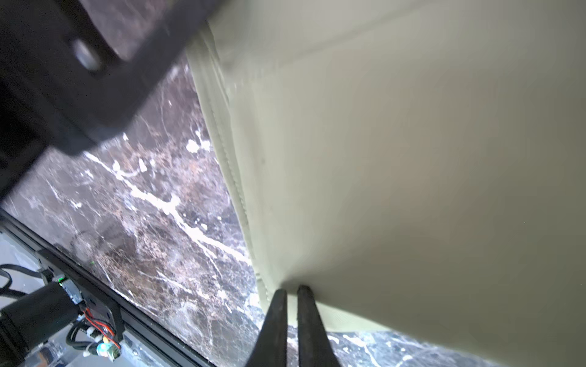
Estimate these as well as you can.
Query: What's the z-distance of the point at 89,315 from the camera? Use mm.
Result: Around 292 mm.
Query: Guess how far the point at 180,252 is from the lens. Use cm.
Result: The point at 180,252 sits about 18.3 cm away.
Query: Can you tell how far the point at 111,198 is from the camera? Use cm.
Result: I'd say 20.6 cm.
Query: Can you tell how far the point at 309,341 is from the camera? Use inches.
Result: Depth: 2.5 in.
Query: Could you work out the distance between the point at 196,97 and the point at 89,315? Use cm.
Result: They're about 36.5 cm apart.
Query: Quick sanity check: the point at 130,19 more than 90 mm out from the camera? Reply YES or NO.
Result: YES
